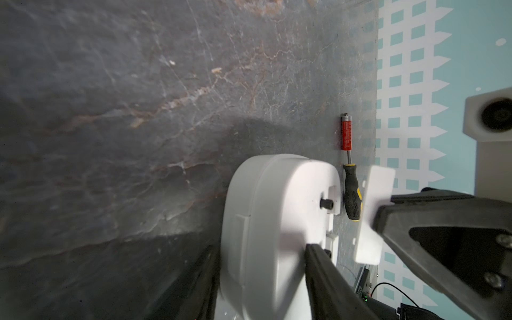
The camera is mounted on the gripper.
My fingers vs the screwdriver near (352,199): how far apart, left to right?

Right by 14.5 centimeters

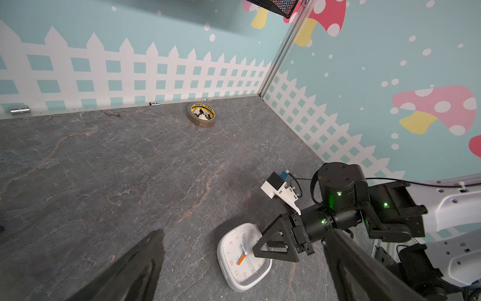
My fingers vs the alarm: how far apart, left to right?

Right by 0.4 centimeters

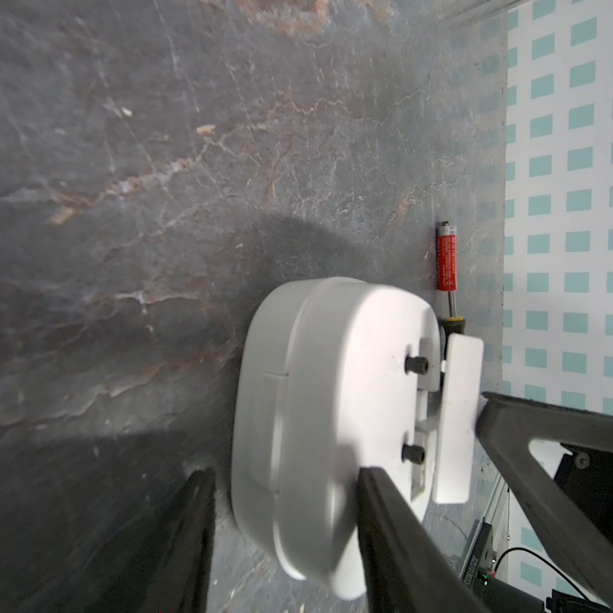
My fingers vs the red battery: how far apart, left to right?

Right by 13.1 centimeters

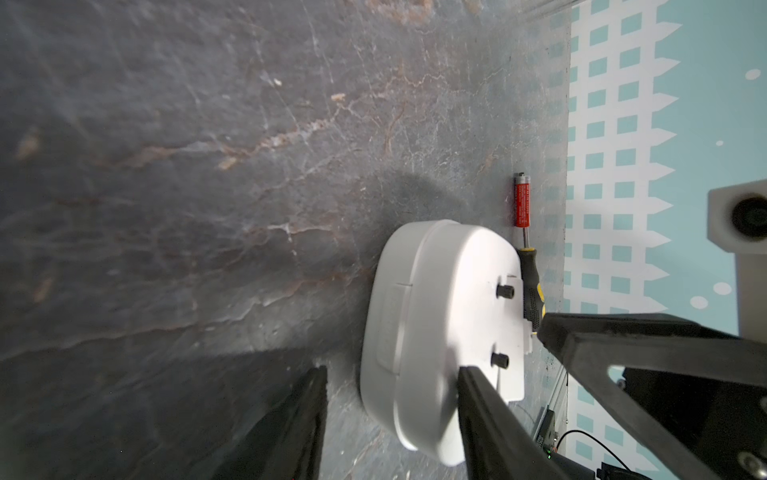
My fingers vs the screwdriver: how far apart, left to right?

Right by 15.0 centimeters

